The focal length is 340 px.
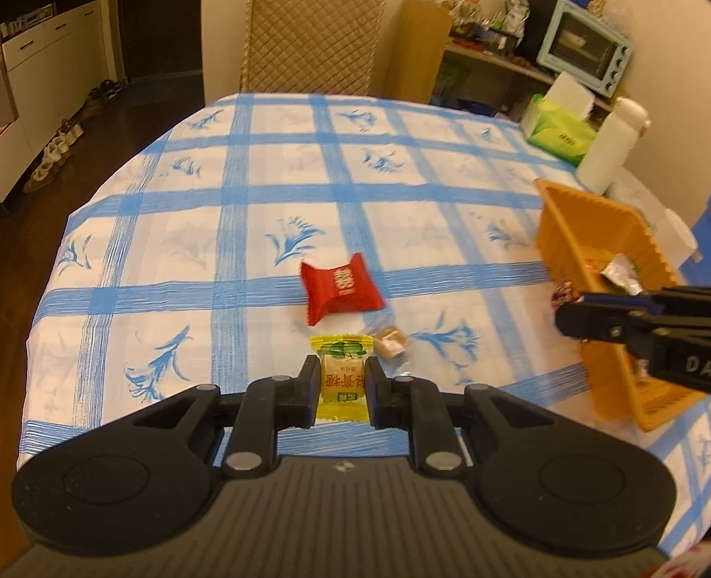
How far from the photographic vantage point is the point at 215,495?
1.93 inches

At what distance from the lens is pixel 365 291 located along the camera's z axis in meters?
0.26

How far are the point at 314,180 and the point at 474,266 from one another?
0.616ft

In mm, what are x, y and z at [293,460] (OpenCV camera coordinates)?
(-12, 34, 61)

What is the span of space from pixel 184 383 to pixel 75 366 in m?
0.10

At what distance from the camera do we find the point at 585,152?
49.6cm

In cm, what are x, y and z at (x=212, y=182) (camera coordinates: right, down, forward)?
(-15.1, -11.2, 32.6)

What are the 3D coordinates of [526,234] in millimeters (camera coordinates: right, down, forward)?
(203, -63, 364)

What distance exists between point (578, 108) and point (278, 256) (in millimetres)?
606

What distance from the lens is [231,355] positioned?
22.6cm

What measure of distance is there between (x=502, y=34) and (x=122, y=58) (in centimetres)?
292.4

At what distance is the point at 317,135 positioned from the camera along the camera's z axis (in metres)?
0.41

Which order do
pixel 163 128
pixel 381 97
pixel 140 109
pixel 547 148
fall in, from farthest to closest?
pixel 140 109
pixel 163 128
pixel 381 97
pixel 547 148

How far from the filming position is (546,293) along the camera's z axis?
0.31 m

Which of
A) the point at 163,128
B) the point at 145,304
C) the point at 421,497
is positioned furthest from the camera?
the point at 163,128

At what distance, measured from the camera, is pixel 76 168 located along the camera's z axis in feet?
4.50

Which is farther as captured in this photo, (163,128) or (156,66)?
(156,66)

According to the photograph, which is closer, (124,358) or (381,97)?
(124,358)

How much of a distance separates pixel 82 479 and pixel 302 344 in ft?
0.65

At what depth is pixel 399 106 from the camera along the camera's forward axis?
0.51 m

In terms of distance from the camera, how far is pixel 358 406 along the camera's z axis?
141 millimetres

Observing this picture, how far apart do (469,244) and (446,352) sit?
0.13 m

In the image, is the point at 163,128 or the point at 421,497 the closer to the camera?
the point at 421,497
